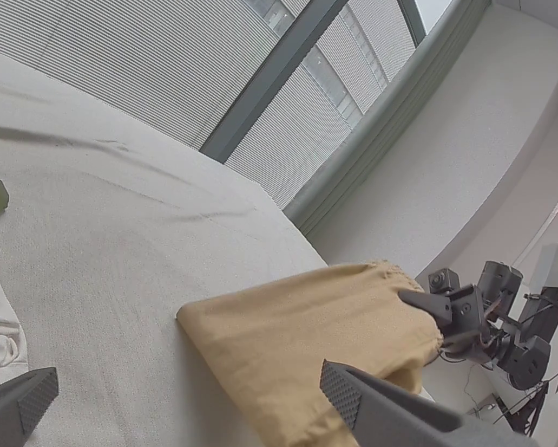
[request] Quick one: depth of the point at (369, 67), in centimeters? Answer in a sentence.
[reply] The point at (369, 67) sits 170.5 centimeters from the camera.
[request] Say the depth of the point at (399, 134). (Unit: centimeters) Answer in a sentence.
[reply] The distance from the camera to the point at (399, 134) is 207.9 centimeters.
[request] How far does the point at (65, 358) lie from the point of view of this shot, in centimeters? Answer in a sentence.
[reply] Relative to the camera, the point at (65, 358) sits at a depth of 18.2 centimeters.
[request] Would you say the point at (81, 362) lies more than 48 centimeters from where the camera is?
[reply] nope
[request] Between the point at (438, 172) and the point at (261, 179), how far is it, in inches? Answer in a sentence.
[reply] The segment joining the point at (261, 179) and the point at (438, 172) has a length of 48.6 inches.
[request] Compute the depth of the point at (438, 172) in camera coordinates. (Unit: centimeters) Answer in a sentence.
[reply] The point at (438, 172) lies at roughly 192.5 centimeters from the camera.
